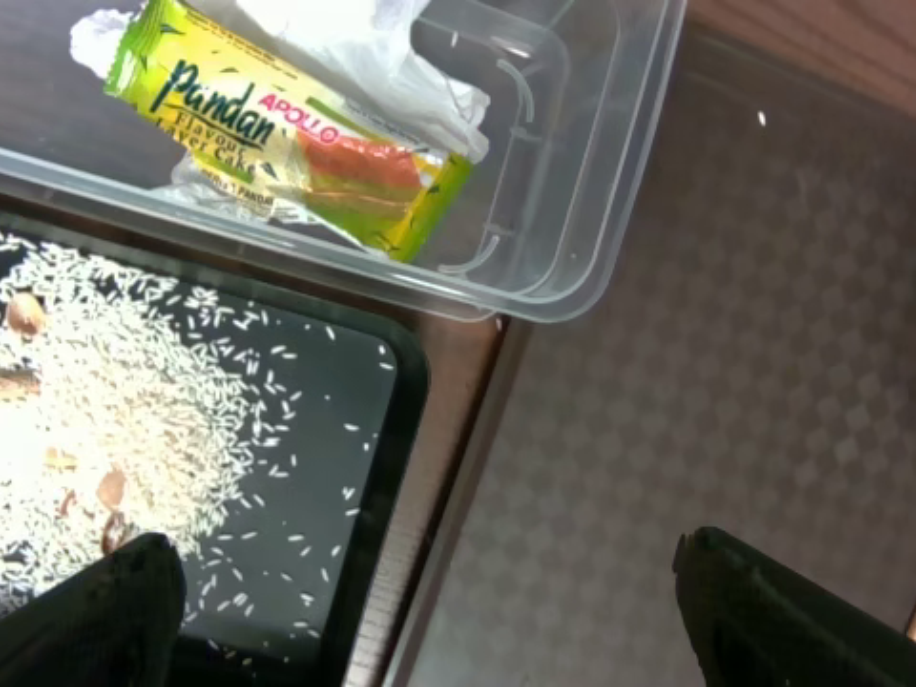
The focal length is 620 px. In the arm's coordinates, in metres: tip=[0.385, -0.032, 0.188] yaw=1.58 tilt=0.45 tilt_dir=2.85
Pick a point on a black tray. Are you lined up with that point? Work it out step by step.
Black tray: pixel (367, 394)
Going straight down, the gripper lands at: (362, 406)
Offset right in the image ~ 0.002 m
Offset up in the image ~ 0.005 m
Image right, in the arm's axes = (cos(yaw), sin(yaw)) = (cos(1.58), sin(1.58)) = (-0.009, 1.000)
Image up, in the arm's axes = (-sin(yaw), cos(yaw)) = (-1.000, -0.009)
Move = offset right * image right + offset up * image up = 0.002 * (-0.009, 1.000) + 0.005 * (-1.000, -0.009) = (-0.005, 0.002) m
Goal = tip + move = (0.385, -0.032) + (-0.005, 0.002) = (0.380, -0.030) m
Length of the move = sqrt((-0.005)**2 + 0.002**2) = 0.005 m
Lined up (within 0.02 m)? 0.005 < 0.02, so yes
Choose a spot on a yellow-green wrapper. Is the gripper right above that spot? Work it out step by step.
Yellow-green wrapper: pixel (287, 144)
Going straight down, the gripper lands at: (362, 406)
Offset right in the image ~ -0.033 m
Offset up in the image ~ 0.109 m
Image right, in the arm's axes = (cos(yaw), sin(yaw)) = (cos(1.58), sin(1.58)) = (-0.009, 1.000)
Image up, in the arm's axes = (-sin(yaw), cos(yaw)) = (-1.000, -0.009)
Move = offset right * image right + offset up * image up = -0.033 * (-0.009, 1.000) + 0.109 * (-1.000, -0.009) = (-0.109, -0.034) m
Goal = tip + move = (0.385, -0.032) + (-0.109, -0.034) = (0.276, -0.066) m
Length of the move = sqrt((-0.109)**2 + (-0.034)**2) = 0.114 m
Lined up (within 0.02 m)? 0.114 >= 0.02, so no
